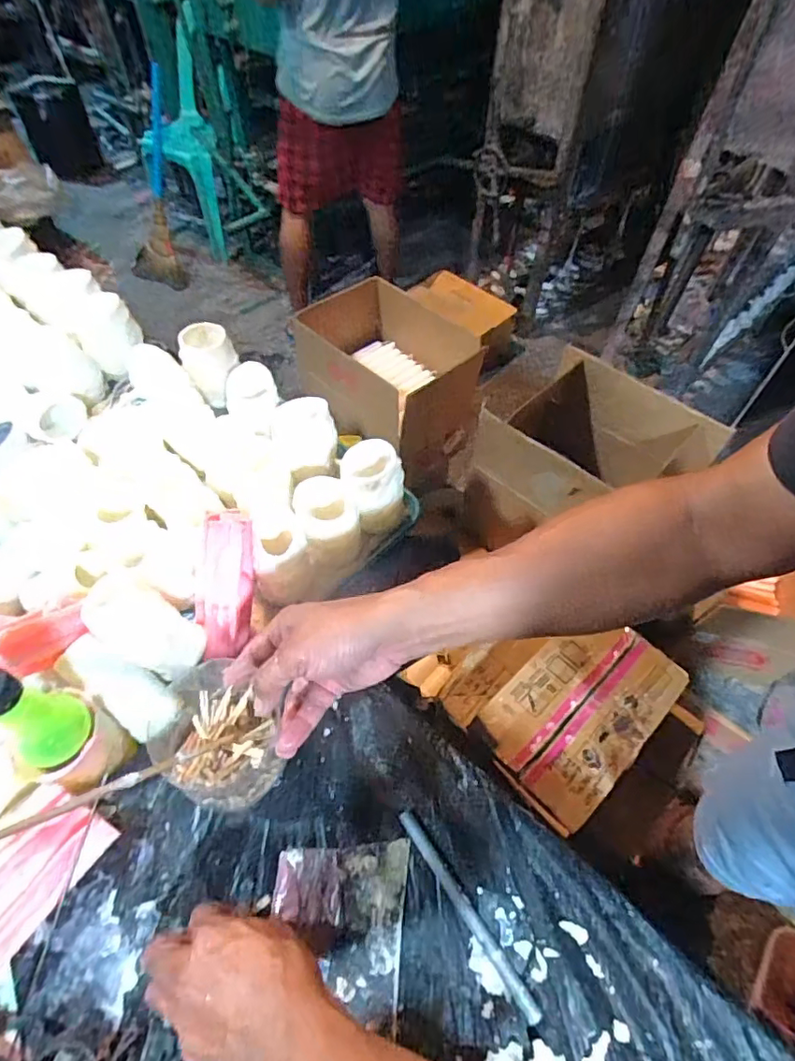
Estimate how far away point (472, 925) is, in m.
0.425
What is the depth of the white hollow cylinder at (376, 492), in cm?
63.9
